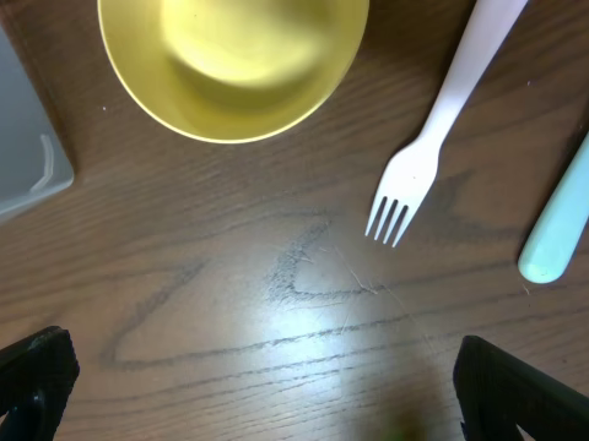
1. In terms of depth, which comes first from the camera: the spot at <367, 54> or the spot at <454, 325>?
the spot at <367, 54>
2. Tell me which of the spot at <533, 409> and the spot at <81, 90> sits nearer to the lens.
the spot at <533, 409>
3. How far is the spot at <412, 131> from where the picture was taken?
217 mm
